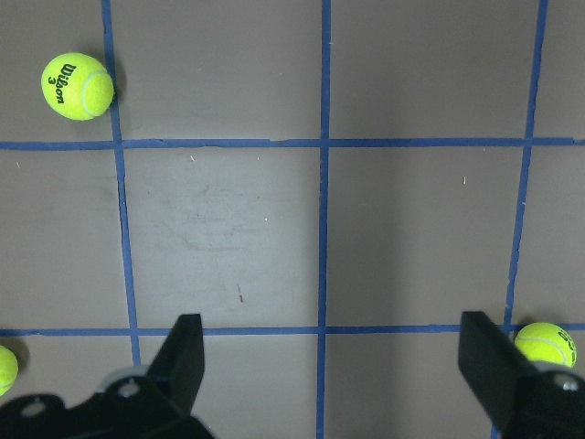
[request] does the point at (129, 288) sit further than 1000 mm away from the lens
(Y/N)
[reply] N
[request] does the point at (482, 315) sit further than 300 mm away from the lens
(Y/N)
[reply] N
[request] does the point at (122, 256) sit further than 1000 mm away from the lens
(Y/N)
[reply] N
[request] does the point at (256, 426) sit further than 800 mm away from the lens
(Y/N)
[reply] N
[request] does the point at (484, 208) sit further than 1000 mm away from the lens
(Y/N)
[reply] N
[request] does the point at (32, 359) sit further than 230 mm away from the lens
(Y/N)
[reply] Y
